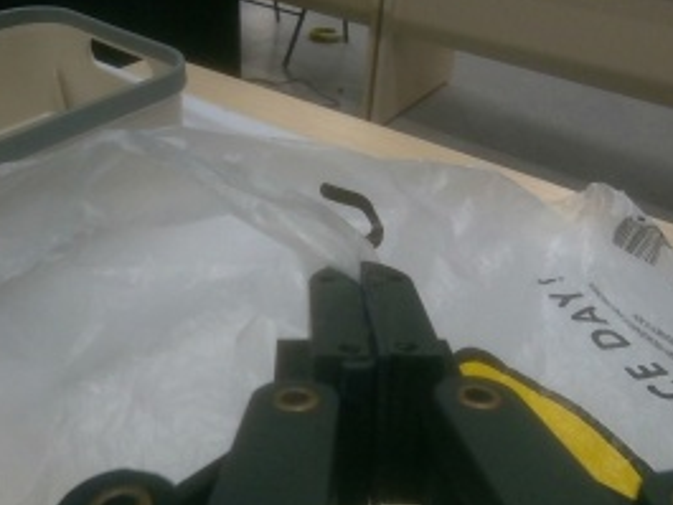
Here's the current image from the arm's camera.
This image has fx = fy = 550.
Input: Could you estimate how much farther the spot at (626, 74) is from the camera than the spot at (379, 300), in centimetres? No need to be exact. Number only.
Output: 134
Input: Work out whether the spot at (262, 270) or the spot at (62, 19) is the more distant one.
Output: spot at (62, 19)
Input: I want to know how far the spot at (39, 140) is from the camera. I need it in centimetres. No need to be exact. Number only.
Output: 29
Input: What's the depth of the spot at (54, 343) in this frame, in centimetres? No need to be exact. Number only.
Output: 28
